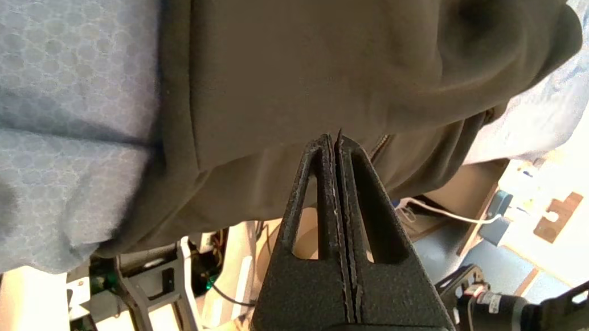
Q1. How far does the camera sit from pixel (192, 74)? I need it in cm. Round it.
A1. 18 centimetres

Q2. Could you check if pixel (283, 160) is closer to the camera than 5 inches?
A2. No

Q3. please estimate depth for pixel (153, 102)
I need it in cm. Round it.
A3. 19 centimetres

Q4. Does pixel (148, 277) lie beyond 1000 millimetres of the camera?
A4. No

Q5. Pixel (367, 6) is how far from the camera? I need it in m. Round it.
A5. 0.22 metres

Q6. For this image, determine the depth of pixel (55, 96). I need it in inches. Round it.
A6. 6 inches

